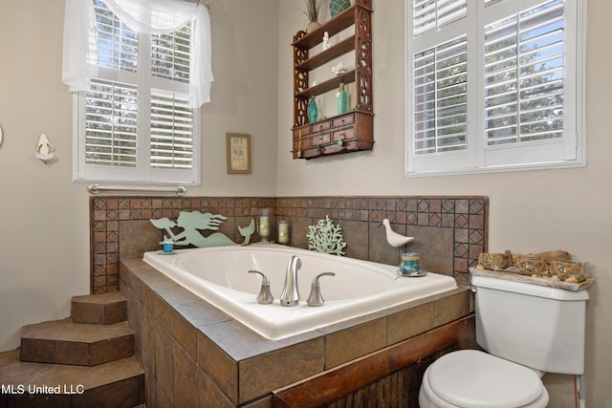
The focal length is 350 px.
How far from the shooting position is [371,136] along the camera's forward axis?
2443 mm

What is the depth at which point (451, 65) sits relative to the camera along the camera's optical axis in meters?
2.01

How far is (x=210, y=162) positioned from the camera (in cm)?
314

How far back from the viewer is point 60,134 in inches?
98.0

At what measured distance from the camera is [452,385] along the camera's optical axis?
48.9 inches

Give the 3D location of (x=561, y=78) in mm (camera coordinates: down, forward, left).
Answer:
(-561, 1576, -1146)

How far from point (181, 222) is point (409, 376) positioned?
2143 millimetres

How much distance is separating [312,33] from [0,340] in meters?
3.09

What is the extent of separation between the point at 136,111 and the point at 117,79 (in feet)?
0.84

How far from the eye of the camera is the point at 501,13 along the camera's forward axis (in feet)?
5.87

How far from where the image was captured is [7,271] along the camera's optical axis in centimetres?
234

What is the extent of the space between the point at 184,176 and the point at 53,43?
4.18 ft

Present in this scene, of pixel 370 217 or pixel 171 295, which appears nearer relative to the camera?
pixel 171 295

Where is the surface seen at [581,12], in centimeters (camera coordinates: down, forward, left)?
(-82, 151, -119)

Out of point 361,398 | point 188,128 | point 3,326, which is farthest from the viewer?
point 188,128

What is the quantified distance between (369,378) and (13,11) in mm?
3113

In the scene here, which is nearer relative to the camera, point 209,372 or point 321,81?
point 209,372

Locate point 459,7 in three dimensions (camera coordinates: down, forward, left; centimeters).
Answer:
(-111, 199, -87)

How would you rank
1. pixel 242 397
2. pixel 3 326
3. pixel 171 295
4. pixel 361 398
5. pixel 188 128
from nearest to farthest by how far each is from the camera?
pixel 242 397
pixel 361 398
pixel 171 295
pixel 3 326
pixel 188 128

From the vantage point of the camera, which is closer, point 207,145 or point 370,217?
point 370,217

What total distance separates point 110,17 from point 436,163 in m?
2.60

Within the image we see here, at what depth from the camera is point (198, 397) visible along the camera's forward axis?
1189mm

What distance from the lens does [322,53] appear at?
8.92ft
